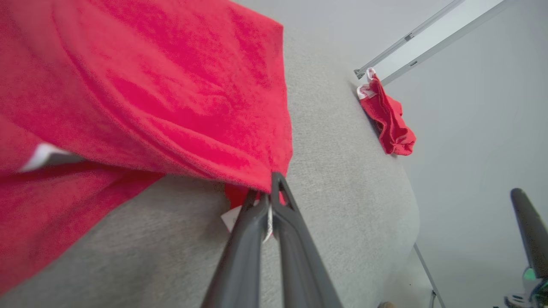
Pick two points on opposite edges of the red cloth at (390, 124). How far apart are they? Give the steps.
Actual size ≈ 17.3 cm
Edges: (369, 82), (406, 155)
Apparent size = √((406 - 369)² + (155 - 82)²) = 82 px
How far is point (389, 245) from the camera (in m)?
0.291
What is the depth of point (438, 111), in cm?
97.8
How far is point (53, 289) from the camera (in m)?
0.076
